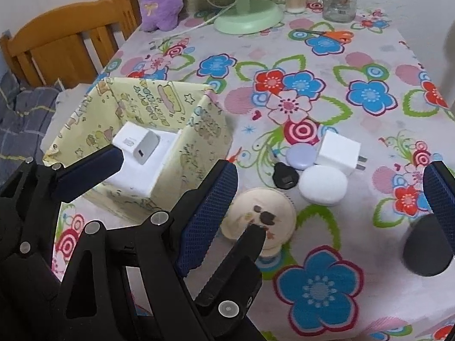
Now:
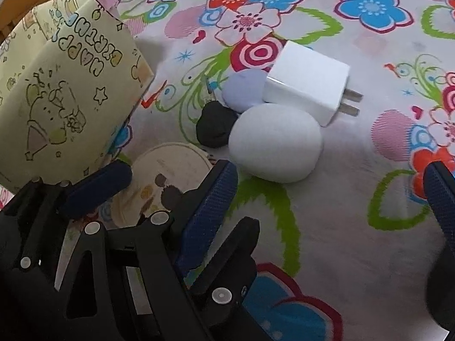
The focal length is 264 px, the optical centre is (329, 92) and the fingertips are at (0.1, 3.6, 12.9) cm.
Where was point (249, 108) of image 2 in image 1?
[307, 167]
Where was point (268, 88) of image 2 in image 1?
[317, 157]
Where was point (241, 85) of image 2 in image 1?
[299, 154]
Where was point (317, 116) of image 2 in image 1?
[344, 171]
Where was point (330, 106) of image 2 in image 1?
[352, 166]
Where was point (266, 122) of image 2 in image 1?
[319, 175]
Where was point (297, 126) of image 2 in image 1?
[335, 177]
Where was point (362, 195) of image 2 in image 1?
[369, 210]
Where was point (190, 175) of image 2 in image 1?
[276, 205]
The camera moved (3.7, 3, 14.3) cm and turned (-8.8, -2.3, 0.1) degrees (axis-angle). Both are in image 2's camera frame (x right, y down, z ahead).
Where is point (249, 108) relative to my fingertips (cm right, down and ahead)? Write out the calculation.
In image 1: (307, 167)
Lens distortion: small
With the camera's turn undone = (307, 167) rotated by (8.8, 2.3, -0.1) degrees = (318, 125)
Disparity in x = 318 - 249 = 69 px
Pixels from centre = 318 - 329 = -11 px
Depth = (focal length * move right - pixels from centre * move ahead) / disparity = (264 * 3.7 - (-11) * 14.3) / 69 = (976.8 - (-157.3)) / 69 = 1134.1 / 69 = 16.4 cm
Right of the camera = (x - centre x) * depth / focal length = (249 - 329) * 16.4 / 264 = -5.0 cm
Down from the camera = (y - centre y) * depth / focal length = (108 - 92) * 16.4 / 264 = 1.0 cm
From the fingertips = (right, down, depth) - fingertips = (-5.0, 1.0, 16.4) - (0.1, 3.6, 12.9) = (-5.1, -2.6, 3.5) cm
Between the fingers? no
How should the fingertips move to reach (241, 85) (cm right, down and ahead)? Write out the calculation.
In image 1: (299, 154)
Lens distortion: small
With the camera's turn undone = (299, 154) rotated by (8.8, 2.3, -0.1) degrees = (310, 112)
Disparity in x = 310 - 241 = 69 px
Pixels from centre = 310 - 329 = -19 px
Depth = (focal length * move right - pixels from centre * move ahead) / disparity = (264 * 3.7 - (-19) * 14.3) / 69 = (976.8 - (-271.7)) / 69 = 1248.5 / 69 = 18.1 cm
Right of the camera ≈ -6.3 cm
Down from the camera ≈ -0.6 cm
From the fingertips = (right, down, depth) - fingertips = (-6.3, -0.6, 18.1) - (0.1, 3.6, 12.9) = (-6.4, -4.2, 5.2) cm
Between the fingers? no
